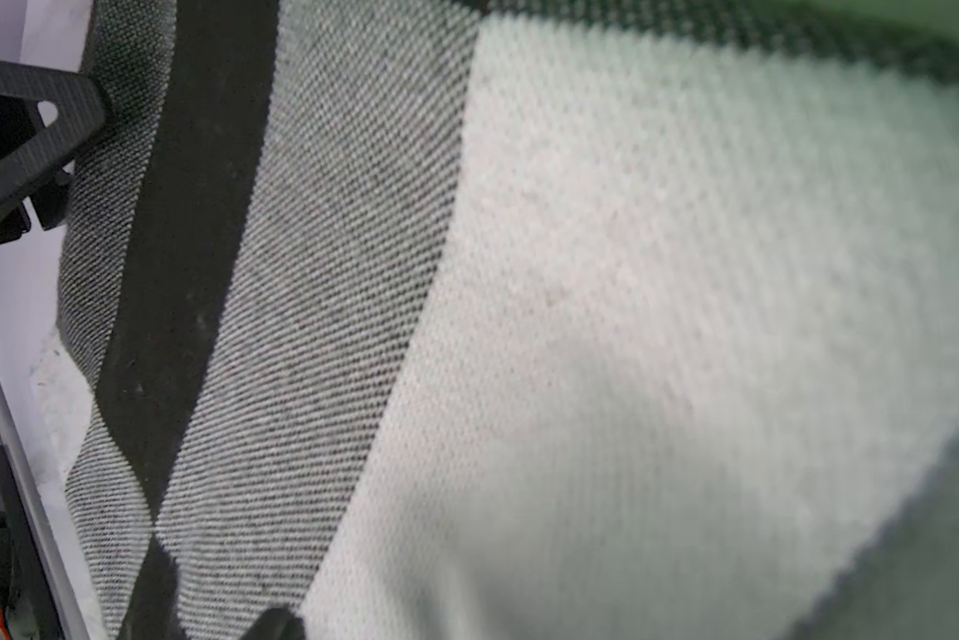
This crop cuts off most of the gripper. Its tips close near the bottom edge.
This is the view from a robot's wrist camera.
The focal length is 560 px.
**Teleop check: in the wrist view, should I jog up or down to line up with the fabric at column 610, row 304, and how far? Report lengths in m. Answer in JSON. Count up as positive.**
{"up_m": 0.055}

**What's the forward offset of the fabric at column 610, row 304 from the fingertips along the tool axis? Report lengths in m. Answer in JSON.**
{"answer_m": 0.009}

**Compute the lateral displacement of the fabric at column 610, row 304 from the center of the fingertips. Report lengths in m. Answer in JSON. Use signs: + is right.**
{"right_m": 0.022}

